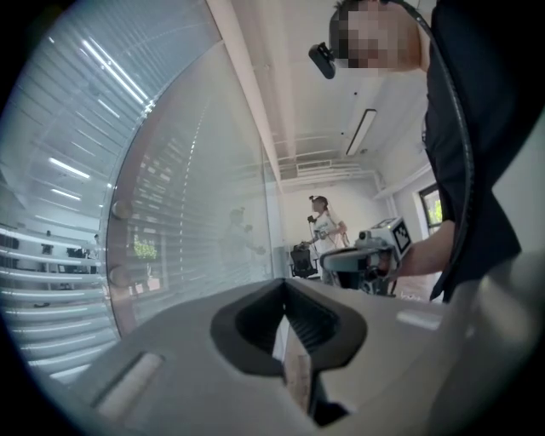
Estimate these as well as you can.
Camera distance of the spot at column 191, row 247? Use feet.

0.9 feet.

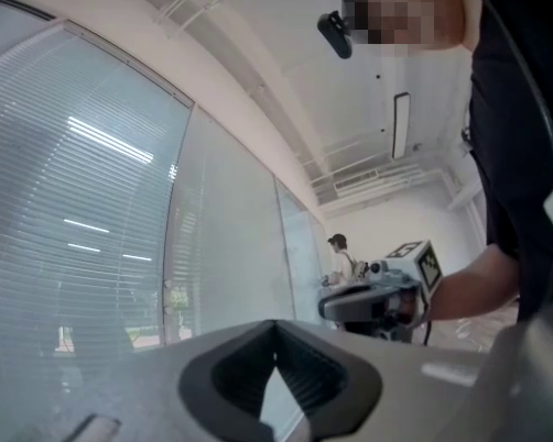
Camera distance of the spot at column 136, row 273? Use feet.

1.4 feet.

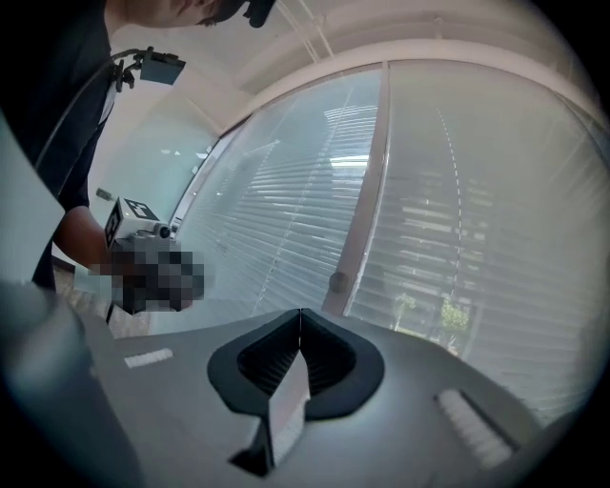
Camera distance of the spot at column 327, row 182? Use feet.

1.0 feet.

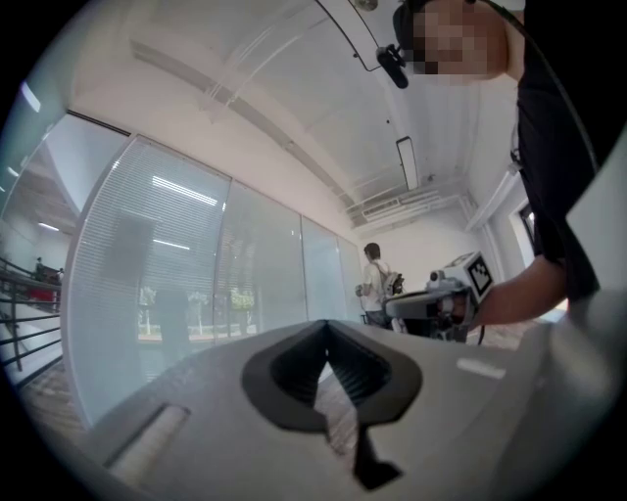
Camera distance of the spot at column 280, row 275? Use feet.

4.8 feet.

